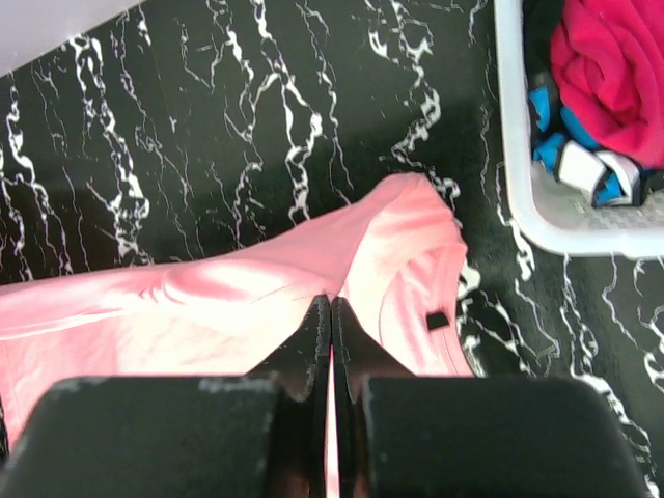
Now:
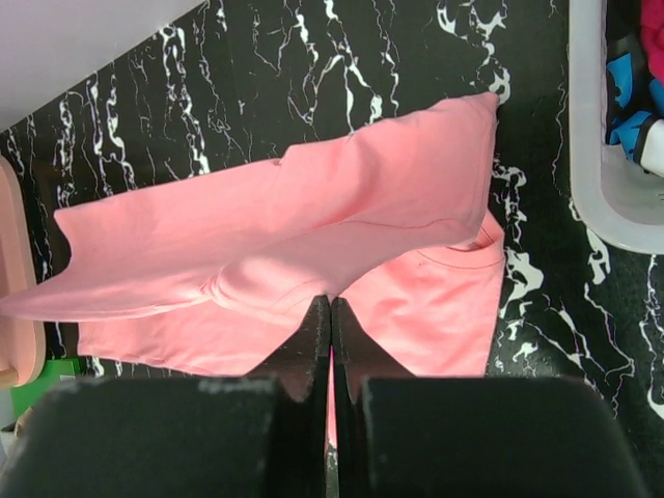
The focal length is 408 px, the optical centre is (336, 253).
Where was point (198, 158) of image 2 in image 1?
[127, 178]
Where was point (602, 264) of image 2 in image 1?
[528, 261]
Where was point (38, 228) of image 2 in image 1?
out of view
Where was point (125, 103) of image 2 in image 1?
[30, 119]
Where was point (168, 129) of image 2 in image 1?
[88, 147]
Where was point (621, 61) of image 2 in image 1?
[540, 92]
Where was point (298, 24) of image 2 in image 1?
[230, 41]
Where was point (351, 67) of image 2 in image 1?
[288, 86]
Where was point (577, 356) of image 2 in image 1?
[513, 344]
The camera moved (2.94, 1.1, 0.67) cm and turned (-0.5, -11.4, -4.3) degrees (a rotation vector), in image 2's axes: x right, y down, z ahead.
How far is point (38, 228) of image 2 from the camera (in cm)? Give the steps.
Same point in image 1: out of view, so can't triangulate
Depth by eye ≈ 65.3 cm
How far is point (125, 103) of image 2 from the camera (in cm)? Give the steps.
Same point in image 1: (30, 119)
Lens distortion: small
Corrected for the turn = (30, 119) rotated by (0.5, 11.4, 4.3) degrees = (150, 113)
Parallax in x = 150 − 125 = 25 px
Pixels from centre = 150 − 336 = -186 px
Depth = (focal length × move right − pixels from centre × move ahead) ÷ parallax = (408 × 2.94 − (-186) × 0.67) ÷ 25 = (1199.52 − (-124.62)) ÷ 25 = 1324.14 ÷ 25 = 53.0 cm
